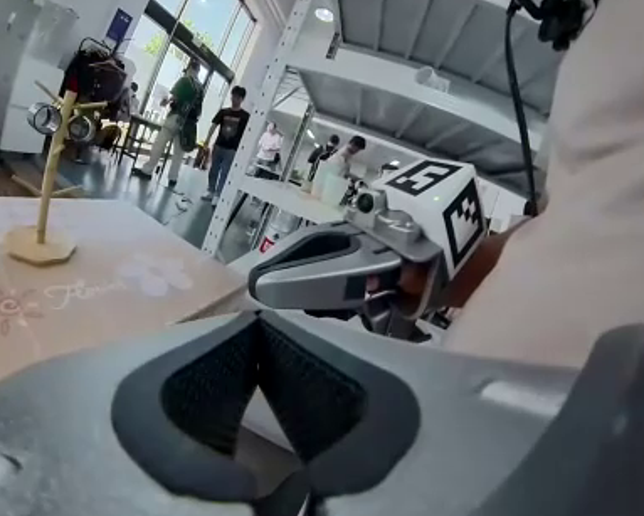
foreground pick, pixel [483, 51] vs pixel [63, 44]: pixel [483, 51]
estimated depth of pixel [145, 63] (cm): 272
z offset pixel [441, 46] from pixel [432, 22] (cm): 14
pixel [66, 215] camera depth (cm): 48
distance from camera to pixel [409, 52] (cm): 99
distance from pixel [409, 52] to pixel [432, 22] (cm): 27
